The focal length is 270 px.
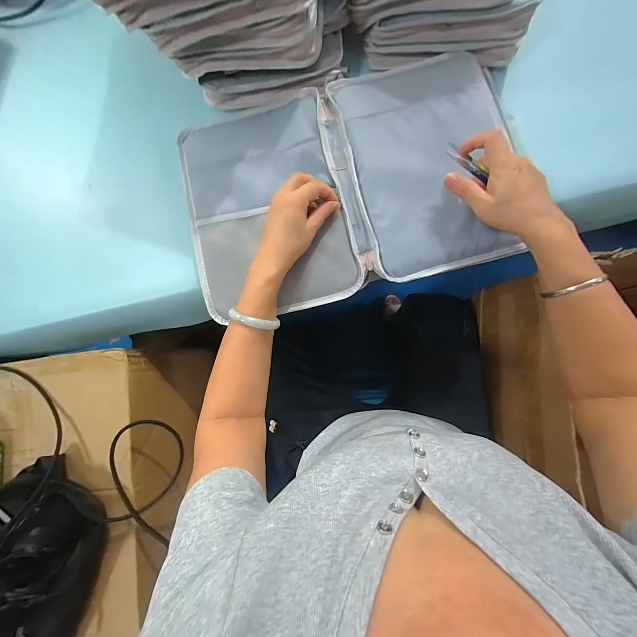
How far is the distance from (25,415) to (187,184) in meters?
0.45

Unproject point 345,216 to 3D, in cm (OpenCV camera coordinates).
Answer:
(3.8, -14.3, 38.0)

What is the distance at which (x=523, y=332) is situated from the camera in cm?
47.6

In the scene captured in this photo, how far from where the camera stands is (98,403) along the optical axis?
0.43 metres

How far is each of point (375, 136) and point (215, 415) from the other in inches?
16.80

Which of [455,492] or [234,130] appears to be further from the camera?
[234,130]

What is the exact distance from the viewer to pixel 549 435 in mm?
418

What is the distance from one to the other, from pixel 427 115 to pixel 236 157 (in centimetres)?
28.0

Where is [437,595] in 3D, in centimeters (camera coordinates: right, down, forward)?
(7.1, 16.5, 16.1)

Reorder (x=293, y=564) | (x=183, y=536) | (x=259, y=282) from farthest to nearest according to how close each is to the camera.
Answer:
(x=259, y=282), (x=183, y=536), (x=293, y=564)

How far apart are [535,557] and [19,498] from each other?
0.61 metres

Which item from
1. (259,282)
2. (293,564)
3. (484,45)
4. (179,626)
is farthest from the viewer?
(484,45)

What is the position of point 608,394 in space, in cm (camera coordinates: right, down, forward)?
(28.9, 7.6, 27.1)

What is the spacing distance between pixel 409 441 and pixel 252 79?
559 millimetres

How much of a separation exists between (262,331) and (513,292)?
469mm

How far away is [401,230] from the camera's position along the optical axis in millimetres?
374

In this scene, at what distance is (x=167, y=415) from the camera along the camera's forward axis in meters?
0.49

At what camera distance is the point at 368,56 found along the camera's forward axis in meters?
0.42

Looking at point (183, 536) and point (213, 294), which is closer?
point (183, 536)

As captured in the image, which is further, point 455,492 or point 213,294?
point 213,294

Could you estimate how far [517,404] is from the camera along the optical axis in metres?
0.48

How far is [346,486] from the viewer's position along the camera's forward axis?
0.771ft

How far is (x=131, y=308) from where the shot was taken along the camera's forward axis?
0.43 meters
